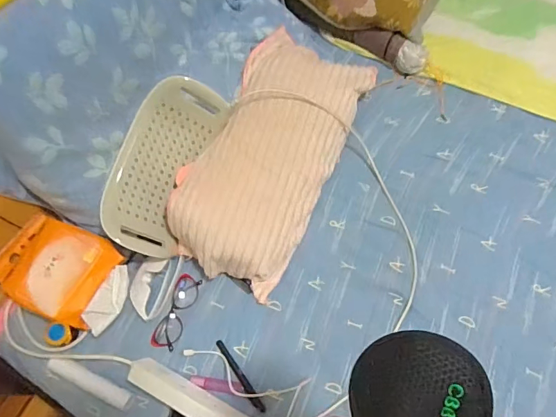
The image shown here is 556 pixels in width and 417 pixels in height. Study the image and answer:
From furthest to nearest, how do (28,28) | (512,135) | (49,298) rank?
(512,135), (49,298), (28,28)

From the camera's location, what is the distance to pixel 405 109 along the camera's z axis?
0.897m

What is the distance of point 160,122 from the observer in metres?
0.791

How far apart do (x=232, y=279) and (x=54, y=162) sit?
35.1cm

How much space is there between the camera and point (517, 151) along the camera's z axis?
82.8 centimetres

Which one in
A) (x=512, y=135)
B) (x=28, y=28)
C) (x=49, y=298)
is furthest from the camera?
(x=512, y=135)

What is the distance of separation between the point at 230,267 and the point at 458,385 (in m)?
0.517

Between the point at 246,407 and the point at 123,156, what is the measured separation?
479 millimetres

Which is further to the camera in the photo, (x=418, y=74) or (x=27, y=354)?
(x=418, y=74)

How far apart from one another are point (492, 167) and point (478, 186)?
0.164 feet

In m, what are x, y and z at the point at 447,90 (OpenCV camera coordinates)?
(0.350, -0.242, 0.891)

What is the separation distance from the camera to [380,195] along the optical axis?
2.724ft

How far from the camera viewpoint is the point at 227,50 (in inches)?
33.89

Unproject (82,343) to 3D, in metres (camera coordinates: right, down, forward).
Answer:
(-0.346, 0.240, 0.760)

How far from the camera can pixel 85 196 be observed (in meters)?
0.762

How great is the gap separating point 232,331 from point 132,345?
17.8cm

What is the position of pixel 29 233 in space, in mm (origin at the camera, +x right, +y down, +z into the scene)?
(-456, 47, 807)

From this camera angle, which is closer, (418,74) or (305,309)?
(305,309)

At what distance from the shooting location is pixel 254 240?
732 mm

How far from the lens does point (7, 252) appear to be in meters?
0.807

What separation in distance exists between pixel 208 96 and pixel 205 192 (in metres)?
0.179

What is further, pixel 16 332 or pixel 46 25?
pixel 16 332

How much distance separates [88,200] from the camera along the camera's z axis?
0.766 m
